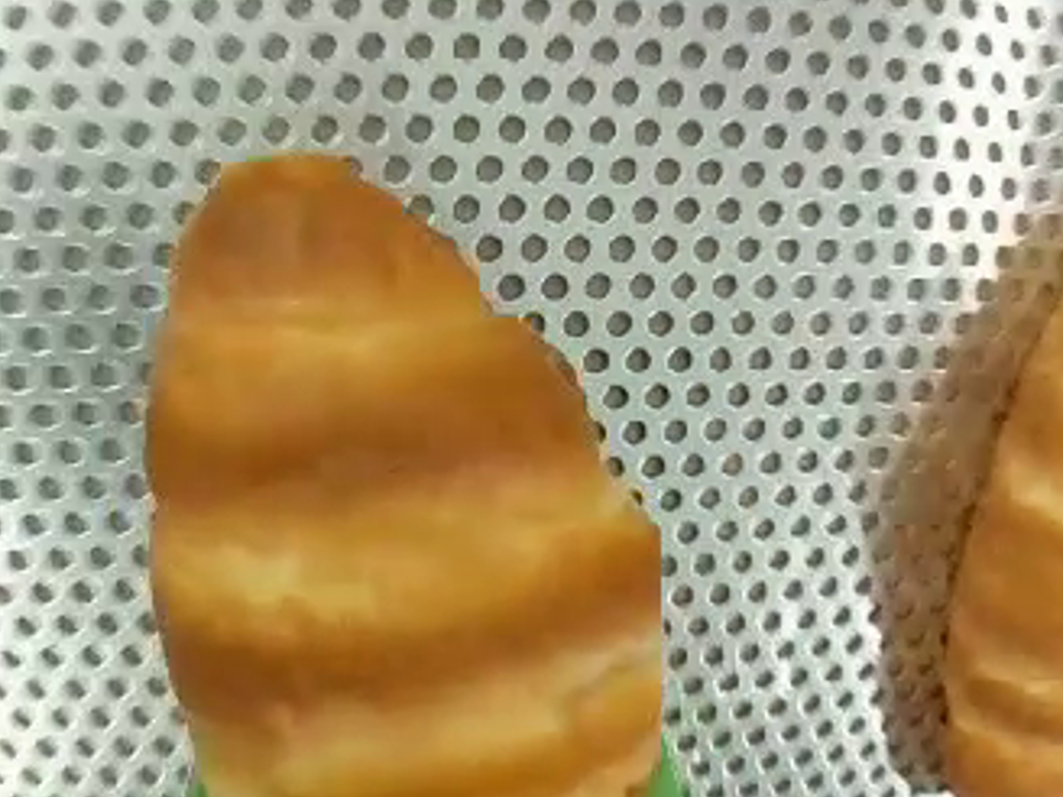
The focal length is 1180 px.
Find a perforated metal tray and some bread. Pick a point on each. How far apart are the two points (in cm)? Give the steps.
Perforated metal tray: pixel (769, 111), depth ≈ 20.0 cm
Bread: pixel (409, 565), depth ≈ 10.4 cm
Gap in the image plane ≈ 9.5 cm
Depth gap = 20.0 − 10.4 = 9.6 cm
Total distance = √(gap in the image plane² + depth gap²) = √(9.5² + 9.6²) = 13.5 cm
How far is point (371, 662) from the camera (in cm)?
10.4
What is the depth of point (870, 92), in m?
0.202
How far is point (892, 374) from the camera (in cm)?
21.9
